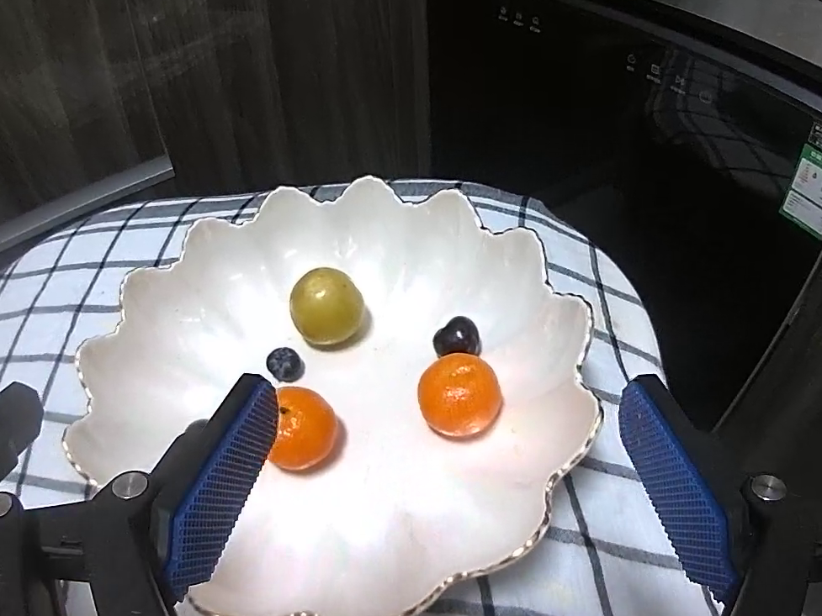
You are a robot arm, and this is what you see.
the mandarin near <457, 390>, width 0.04 m
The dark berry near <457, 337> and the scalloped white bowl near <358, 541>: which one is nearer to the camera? Closer: the scalloped white bowl
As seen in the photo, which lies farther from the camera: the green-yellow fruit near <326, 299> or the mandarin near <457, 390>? It's the green-yellow fruit.
